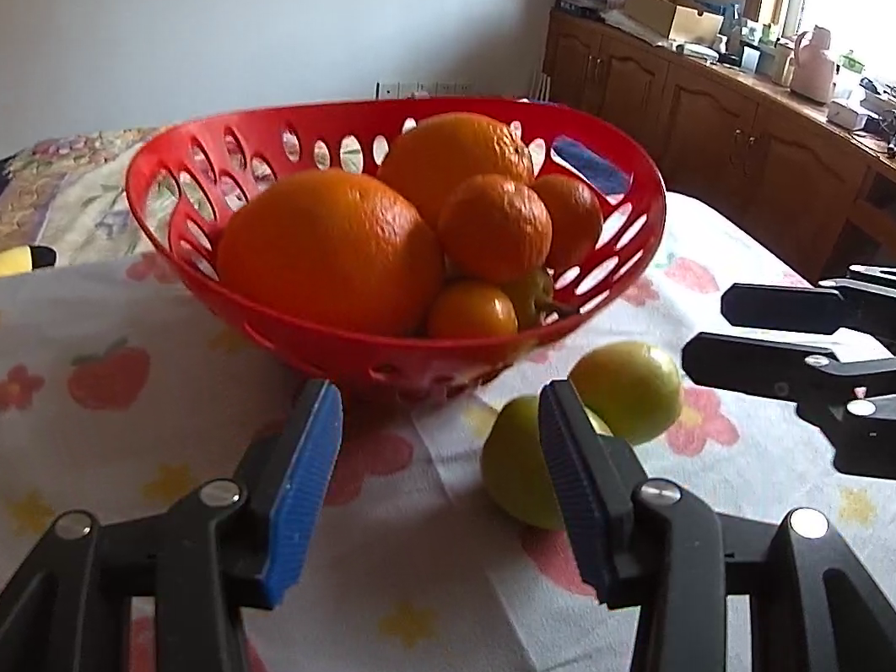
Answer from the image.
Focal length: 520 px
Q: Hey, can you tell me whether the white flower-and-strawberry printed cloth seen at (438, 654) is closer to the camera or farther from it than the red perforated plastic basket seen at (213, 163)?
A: closer
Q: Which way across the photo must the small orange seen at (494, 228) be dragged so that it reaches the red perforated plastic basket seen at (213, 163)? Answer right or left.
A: left
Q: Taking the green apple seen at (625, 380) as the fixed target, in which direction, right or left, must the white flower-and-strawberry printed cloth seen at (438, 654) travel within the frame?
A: right
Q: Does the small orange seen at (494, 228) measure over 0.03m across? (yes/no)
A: yes
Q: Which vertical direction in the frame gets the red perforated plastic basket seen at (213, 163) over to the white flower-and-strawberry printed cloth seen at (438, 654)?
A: down
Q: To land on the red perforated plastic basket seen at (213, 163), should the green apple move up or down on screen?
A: up
